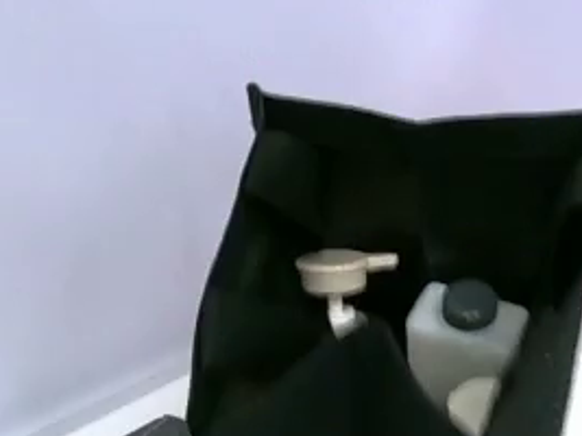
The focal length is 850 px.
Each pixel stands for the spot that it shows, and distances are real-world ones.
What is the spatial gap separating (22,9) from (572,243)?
13.68 inches

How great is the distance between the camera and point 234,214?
1.378 feet

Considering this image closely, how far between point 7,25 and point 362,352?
0.322 m

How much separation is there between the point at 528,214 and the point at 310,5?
0.240 m

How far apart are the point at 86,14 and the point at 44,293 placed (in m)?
0.206

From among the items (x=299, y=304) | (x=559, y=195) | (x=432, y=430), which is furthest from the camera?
(x=299, y=304)

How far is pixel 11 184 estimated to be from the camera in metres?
0.601

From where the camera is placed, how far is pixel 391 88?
0.715 meters

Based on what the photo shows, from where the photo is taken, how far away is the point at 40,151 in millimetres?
599

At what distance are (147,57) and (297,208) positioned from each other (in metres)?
0.170

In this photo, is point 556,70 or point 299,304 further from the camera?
point 556,70

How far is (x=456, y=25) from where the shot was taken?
714mm

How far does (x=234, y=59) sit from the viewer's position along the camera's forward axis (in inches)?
24.92

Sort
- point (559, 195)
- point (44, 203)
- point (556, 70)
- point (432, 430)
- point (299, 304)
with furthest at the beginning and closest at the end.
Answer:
point (556, 70) → point (44, 203) → point (299, 304) → point (559, 195) → point (432, 430)

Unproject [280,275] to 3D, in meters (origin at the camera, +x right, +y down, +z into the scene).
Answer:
(-0.005, 0.033, 0.483)

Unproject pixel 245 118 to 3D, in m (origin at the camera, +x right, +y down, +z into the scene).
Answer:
(-0.031, -0.072, 0.663)

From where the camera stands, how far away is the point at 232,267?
1.320 feet

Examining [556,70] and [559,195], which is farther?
[556,70]

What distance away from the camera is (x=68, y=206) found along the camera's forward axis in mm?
630

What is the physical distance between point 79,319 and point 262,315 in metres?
0.296

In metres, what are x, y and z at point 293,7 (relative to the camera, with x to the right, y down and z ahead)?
(0.005, -0.147, 0.634)

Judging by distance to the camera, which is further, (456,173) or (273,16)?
(273,16)

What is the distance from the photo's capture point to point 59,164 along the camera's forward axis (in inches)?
24.05
